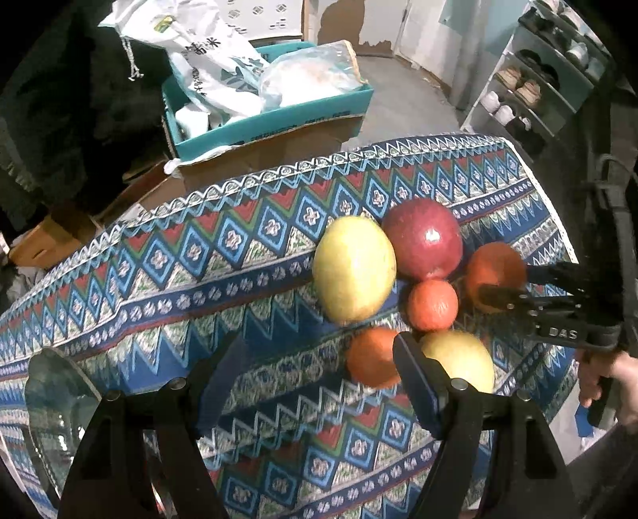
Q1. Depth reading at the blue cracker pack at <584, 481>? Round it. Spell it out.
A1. Not in this picture.

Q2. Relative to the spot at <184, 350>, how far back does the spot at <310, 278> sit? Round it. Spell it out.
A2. Five centimetres.

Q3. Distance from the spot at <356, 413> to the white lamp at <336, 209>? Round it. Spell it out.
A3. White lamp not found.

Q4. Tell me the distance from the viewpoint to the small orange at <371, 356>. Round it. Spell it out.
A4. Sixteen centimetres.

